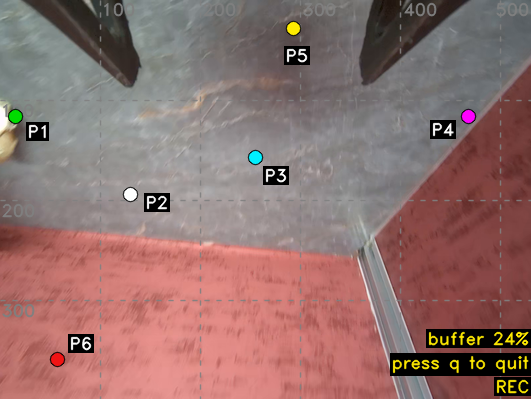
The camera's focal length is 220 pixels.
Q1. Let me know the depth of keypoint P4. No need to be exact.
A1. 27 cm

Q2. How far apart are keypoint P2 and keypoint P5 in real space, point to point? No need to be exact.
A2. 30 cm

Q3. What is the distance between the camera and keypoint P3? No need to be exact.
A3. 30 cm

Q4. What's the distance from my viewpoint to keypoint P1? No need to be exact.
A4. 24 cm

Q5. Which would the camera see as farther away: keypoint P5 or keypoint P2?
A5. keypoint P2

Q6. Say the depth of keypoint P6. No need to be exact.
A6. 30 cm

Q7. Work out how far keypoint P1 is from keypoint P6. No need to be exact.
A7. 32 cm

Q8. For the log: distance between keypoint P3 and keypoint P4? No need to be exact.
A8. 24 cm

